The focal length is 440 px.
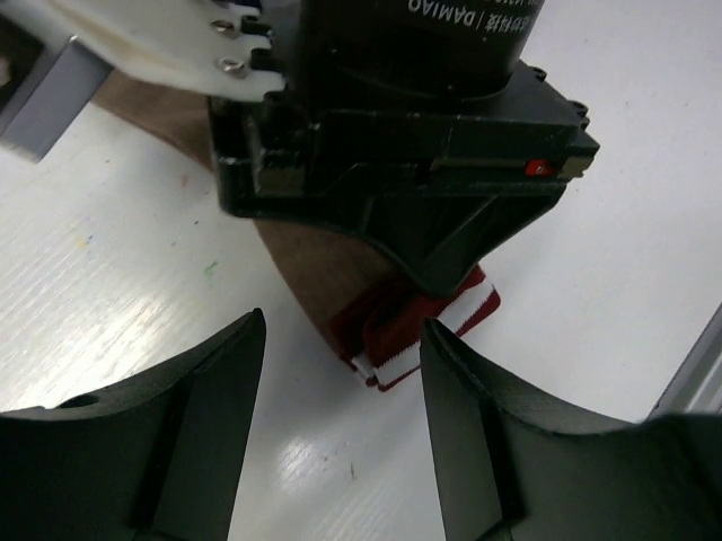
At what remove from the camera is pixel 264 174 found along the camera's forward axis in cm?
8.5

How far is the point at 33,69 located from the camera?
84 mm

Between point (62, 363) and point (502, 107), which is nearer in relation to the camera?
point (502, 107)

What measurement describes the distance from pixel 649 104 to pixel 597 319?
5.10 inches

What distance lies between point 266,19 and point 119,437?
0.304 ft

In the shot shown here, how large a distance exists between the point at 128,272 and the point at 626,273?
0.246 metres

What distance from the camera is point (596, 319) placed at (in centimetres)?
23.0

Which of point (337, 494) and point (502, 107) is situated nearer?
point (502, 107)

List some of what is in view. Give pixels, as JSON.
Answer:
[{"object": "cuff", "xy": [412, 327]}]

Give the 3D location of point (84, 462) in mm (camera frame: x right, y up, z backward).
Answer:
(-34, -23, -54)

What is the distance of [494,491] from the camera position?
0.223ft

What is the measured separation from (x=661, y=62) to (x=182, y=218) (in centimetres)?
27.9

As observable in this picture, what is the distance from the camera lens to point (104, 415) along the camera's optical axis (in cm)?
6.3

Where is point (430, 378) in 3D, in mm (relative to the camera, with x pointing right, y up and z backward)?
(21, -31, -130)

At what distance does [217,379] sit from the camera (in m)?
0.101

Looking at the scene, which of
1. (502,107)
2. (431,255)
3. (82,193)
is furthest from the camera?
(82,193)

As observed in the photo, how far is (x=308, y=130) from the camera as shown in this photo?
0.083 m

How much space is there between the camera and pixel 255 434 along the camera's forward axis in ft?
0.606
